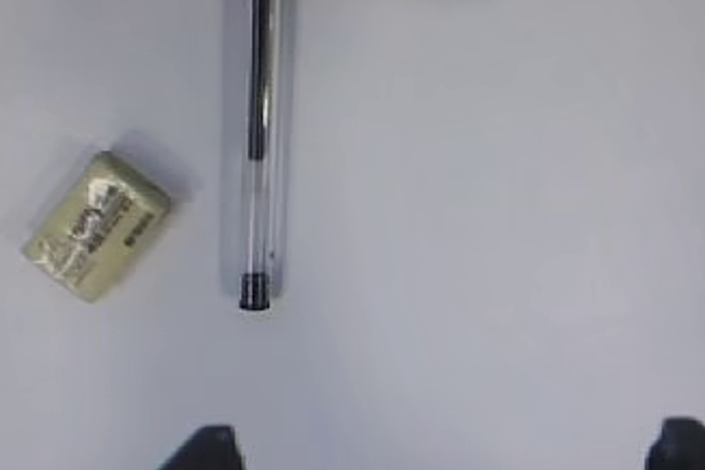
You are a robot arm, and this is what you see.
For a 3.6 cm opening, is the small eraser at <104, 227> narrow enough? yep
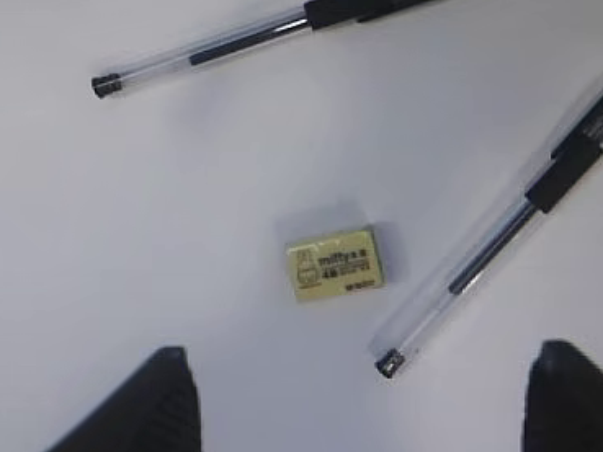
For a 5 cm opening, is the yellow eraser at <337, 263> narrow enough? yep
